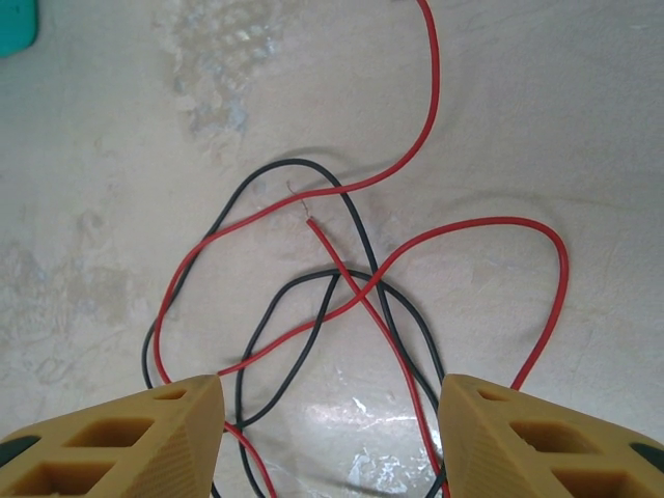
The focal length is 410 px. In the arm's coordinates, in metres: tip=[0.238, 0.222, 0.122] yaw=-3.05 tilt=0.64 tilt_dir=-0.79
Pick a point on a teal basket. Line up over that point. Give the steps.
Teal basket: pixel (19, 31)
Going straight down, the gripper lands at: (435, 321)
Gap right in the image ≈ -0.305 m
Gap up in the image ≈ 0.201 m
Image right, in the arm's axes = (cos(yaw), sin(yaw)) = (cos(-3.05), sin(-3.05)) = (-0.996, -0.091)
Image up, in the arm's axes = (-sin(yaw), cos(yaw)) = (0.091, -0.996)
Move = gap right · image right + gap up · image up = -0.305 · (-0.996, -0.091) + 0.201 · (0.091, -0.996) = (0.322, -0.172) m
Goal = tip + move = (0.238, 0.222) + (0.322, -0.172) = (0.560, 0.050) m
Length of the move = √(0.322² + (-0.172)²) = 0.365 m
Lined up already (within 0.02 m)? 0.365 ≥ 0.02, so no
